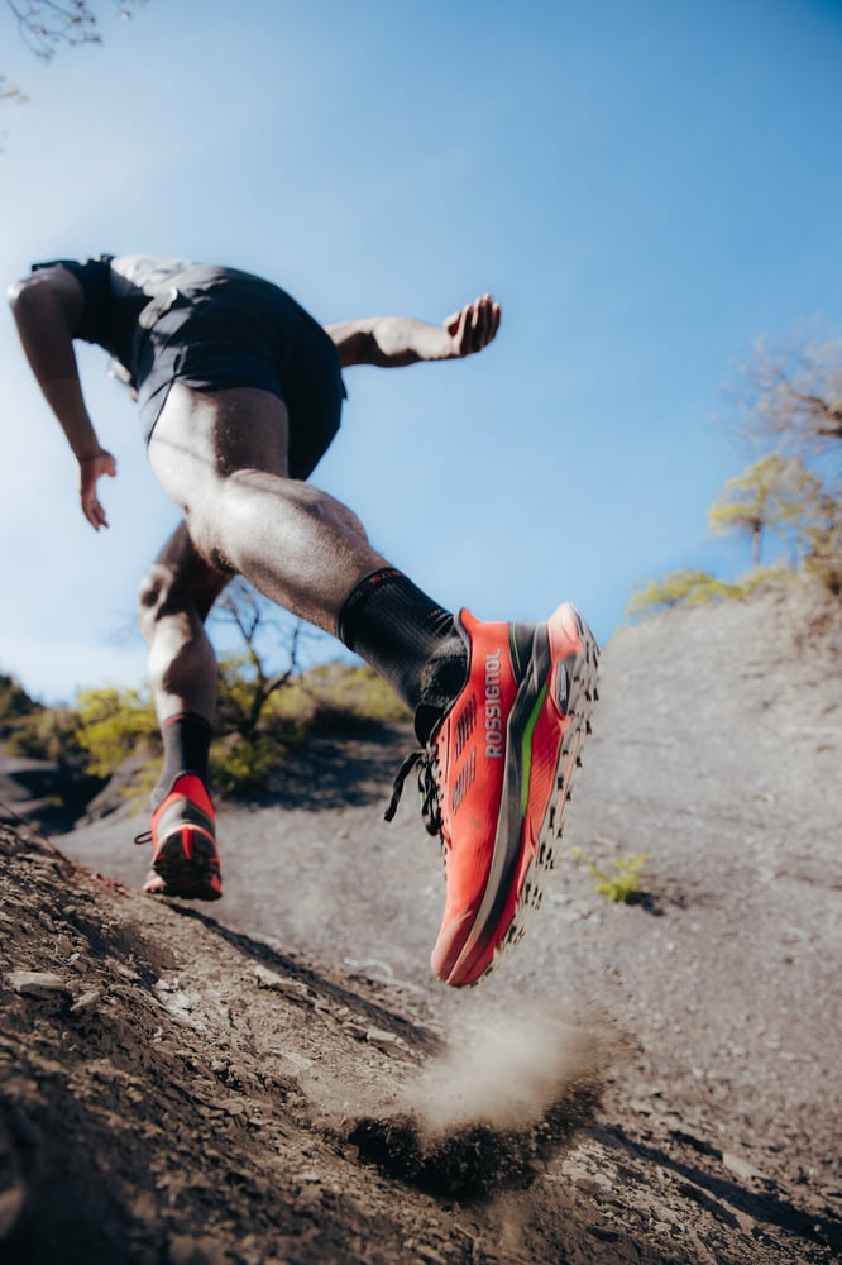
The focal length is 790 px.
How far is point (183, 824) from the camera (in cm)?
87.6
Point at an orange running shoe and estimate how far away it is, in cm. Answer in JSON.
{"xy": [505, 778], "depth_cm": 58.5}
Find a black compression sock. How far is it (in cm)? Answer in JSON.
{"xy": [406, 643], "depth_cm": 59.0}
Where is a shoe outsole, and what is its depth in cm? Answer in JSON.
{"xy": [556, 805], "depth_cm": 60.3}
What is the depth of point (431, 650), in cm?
59.5
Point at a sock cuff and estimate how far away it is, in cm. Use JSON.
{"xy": [363, 597], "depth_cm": 58.5}
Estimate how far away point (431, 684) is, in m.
0.595
